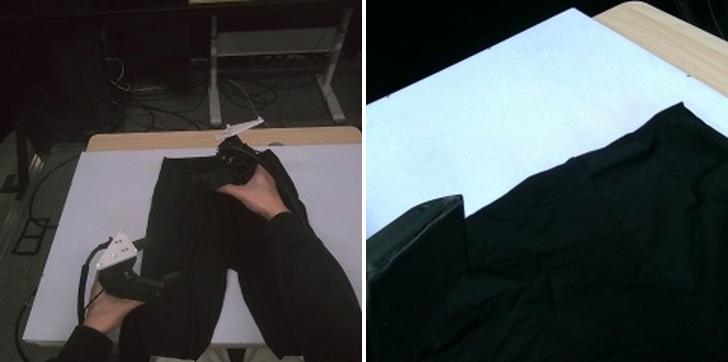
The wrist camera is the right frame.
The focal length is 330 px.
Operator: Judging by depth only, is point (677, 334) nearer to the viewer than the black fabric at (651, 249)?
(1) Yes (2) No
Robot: 1
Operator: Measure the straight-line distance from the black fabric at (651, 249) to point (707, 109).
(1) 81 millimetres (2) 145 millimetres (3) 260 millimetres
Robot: 2
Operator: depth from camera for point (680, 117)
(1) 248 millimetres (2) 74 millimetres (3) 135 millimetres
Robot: 1
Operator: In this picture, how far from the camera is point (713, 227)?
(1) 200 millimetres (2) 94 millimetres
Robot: 1
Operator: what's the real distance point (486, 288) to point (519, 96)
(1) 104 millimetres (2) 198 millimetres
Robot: 2
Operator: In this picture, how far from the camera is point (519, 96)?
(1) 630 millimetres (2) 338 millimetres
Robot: 2
